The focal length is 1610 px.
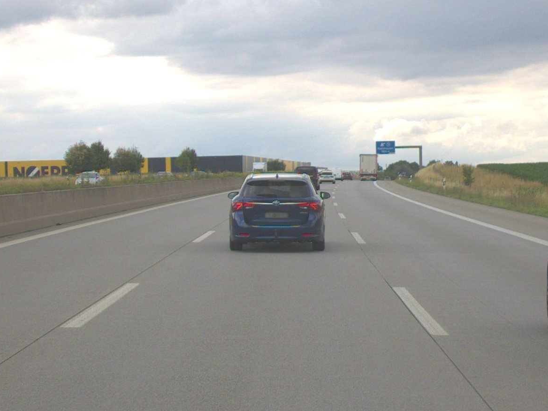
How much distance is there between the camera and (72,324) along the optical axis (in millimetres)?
15501

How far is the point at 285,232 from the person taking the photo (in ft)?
90.3

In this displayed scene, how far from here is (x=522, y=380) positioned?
1155cm

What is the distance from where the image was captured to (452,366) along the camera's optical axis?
41.1ft

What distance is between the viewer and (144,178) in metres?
71.2

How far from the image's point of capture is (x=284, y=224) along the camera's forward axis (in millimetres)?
27614

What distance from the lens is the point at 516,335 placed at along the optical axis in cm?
1486

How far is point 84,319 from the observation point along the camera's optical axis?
52.9 ft

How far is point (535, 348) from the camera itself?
13798mm

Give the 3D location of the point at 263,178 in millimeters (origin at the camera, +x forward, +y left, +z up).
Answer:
(28272, 189, 483)

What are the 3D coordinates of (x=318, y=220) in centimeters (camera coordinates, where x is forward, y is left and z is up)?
(2765, -76, -26)
